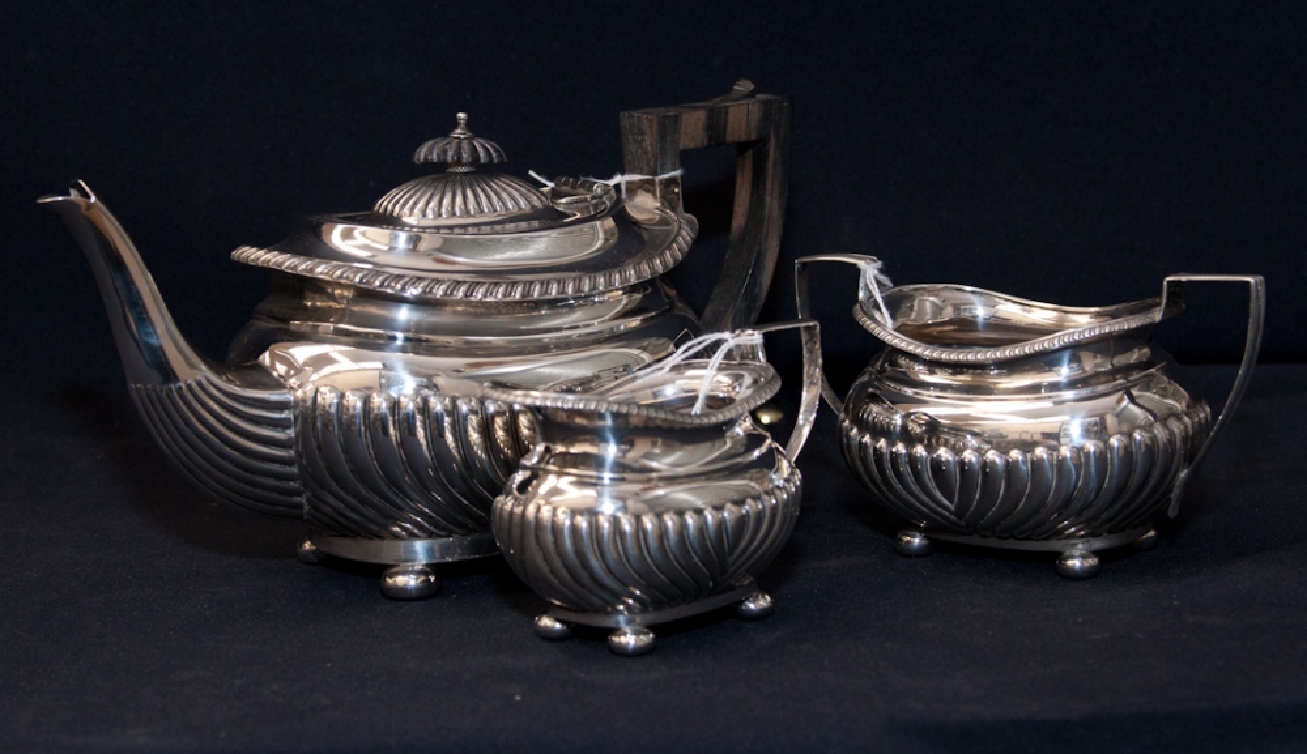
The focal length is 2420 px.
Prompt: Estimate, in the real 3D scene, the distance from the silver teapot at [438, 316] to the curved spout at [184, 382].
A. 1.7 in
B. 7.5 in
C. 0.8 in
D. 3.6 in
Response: D. 3.6 in

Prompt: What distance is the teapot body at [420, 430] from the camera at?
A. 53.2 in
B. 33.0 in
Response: B. 33.0 in

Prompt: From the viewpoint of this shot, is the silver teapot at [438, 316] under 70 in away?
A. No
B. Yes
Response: B. Yes

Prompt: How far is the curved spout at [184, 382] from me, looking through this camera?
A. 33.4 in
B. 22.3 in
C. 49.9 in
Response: A. 33.4 in

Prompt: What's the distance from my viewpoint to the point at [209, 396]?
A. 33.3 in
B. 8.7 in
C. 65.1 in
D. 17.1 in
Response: A. 33.3 in

